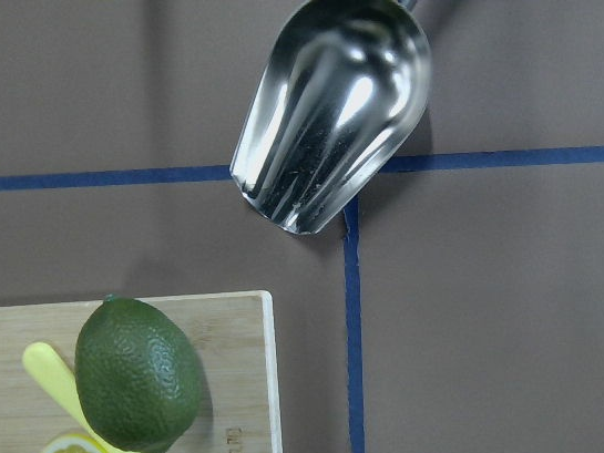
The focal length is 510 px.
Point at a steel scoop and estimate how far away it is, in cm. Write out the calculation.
Location: (340, 96)
Edge pixels: (259, 84), (404, 140)
Apparent size = sqrt((404 - 259)**2 + (140 - 84)**2) = 155 px
True size ~ 9.5 cm
Depth = focal length * true size / apparent size = 510 * 9.5 / 155 = 31.3 cm
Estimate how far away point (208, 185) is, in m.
0.348
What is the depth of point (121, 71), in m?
0.354
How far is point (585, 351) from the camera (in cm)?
32.5
